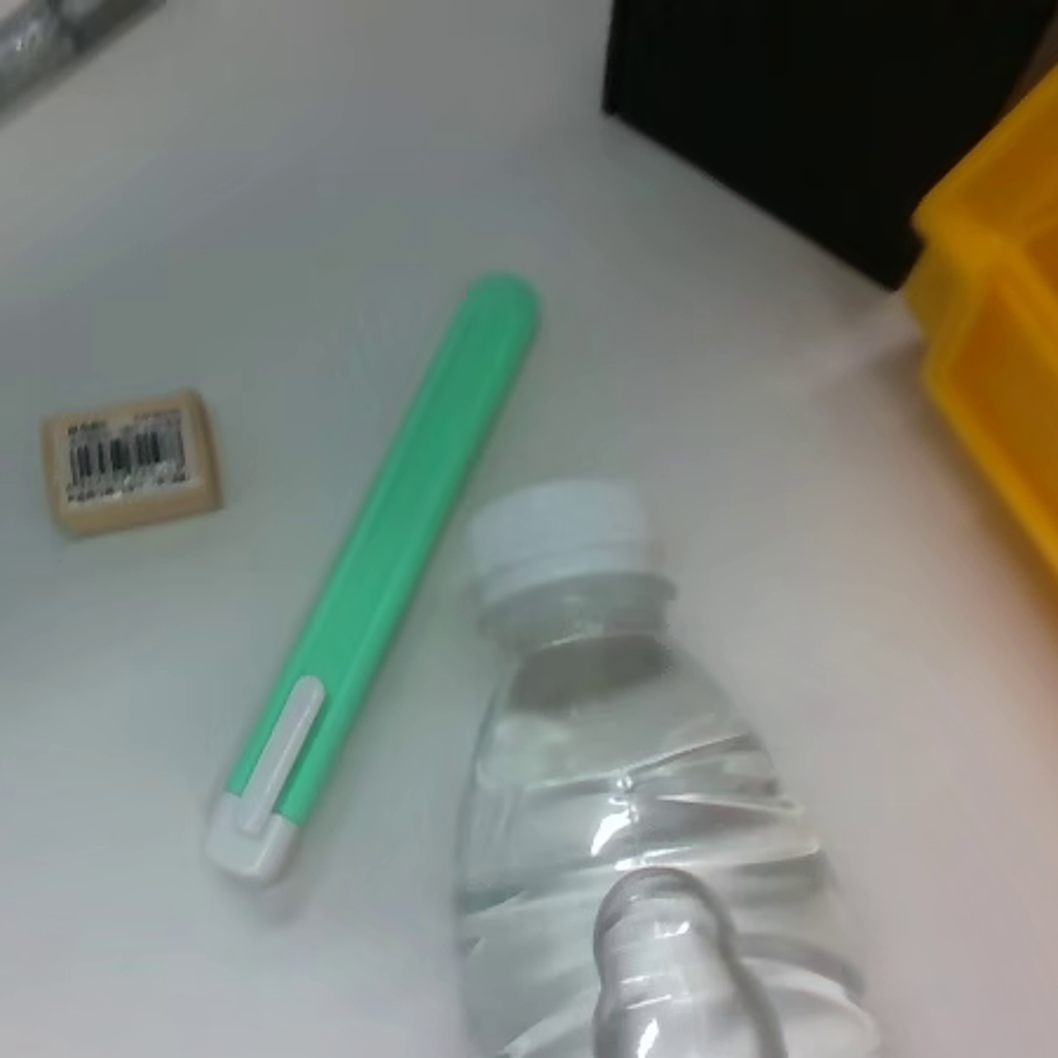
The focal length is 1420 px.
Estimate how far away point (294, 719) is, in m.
0.256
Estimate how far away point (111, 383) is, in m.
0.291
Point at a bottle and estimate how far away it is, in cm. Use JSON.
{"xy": [662, 979], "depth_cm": 21.0}
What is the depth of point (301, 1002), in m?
0.251
